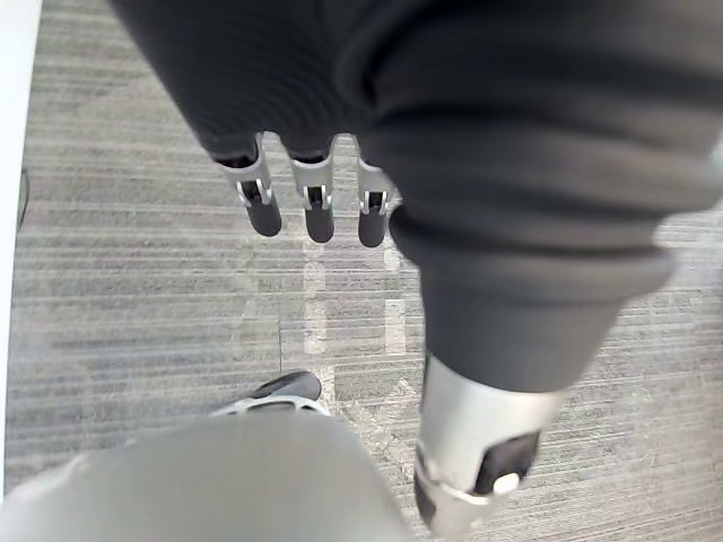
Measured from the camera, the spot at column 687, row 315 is 33 inches away.
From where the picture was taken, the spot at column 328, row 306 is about 26 inches away.
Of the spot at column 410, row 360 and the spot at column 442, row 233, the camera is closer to the spot at column 442, row 233.
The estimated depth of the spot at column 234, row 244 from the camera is 25 inches.
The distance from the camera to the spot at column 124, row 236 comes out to 23 inches.
